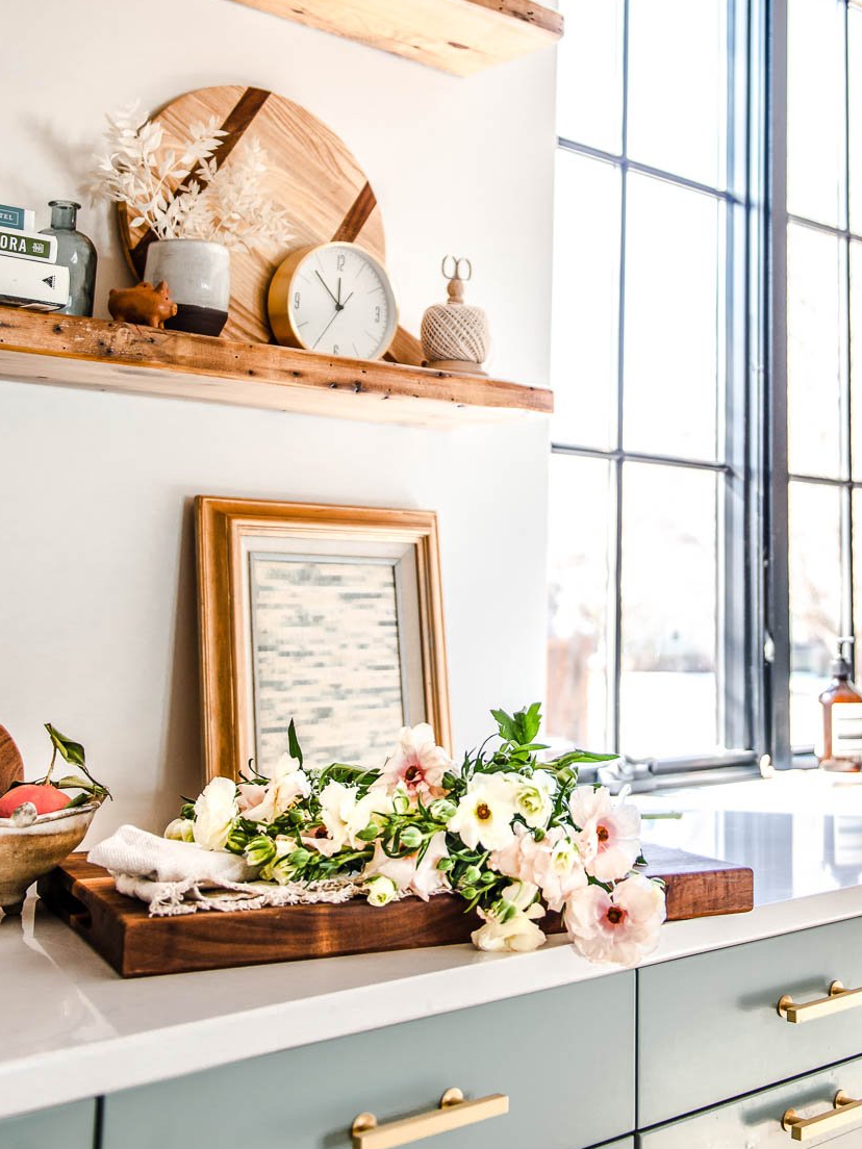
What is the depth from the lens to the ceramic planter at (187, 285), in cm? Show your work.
Opposite edges: (187, 239), (187, 332)
True size parallel to the image plane ≈ 10.2 cm
Apparent size = 332 - 239 = 93 px
Focal length ≈ 1310 px
Distance = focal length * true size / apparent size = 1310 * 10.2 / 93 = 143.7 cm
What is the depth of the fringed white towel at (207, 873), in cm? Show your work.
Opposite edges: (91, 847), (341, 903)
True size parallel to the image plane ≈ 21.7 cm
Apparent size = sqrt((341 - 91)^2 + (903 - 847)^2) = 256 px
Distance = focal length * true size / apparent size = 1310 * 21.7 / 256 = 111.0 cm
